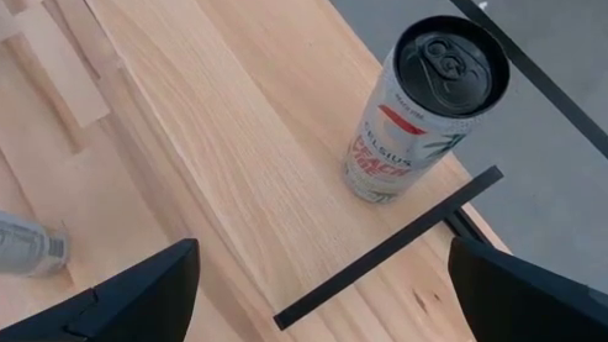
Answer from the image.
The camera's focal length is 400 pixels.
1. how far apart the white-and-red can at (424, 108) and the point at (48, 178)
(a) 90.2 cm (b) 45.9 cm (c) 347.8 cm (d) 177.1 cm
b
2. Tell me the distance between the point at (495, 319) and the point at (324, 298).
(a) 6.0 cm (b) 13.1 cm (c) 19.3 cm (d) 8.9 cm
c
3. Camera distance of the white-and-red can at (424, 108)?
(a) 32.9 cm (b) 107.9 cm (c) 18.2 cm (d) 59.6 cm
c
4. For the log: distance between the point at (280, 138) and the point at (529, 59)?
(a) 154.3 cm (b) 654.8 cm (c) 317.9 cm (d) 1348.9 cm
a
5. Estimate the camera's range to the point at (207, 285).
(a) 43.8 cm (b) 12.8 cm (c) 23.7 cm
a
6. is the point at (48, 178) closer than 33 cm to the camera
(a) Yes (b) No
b
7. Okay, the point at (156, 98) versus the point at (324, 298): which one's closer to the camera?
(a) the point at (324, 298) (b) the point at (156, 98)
a
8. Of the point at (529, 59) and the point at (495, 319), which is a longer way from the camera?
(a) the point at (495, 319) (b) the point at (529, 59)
b
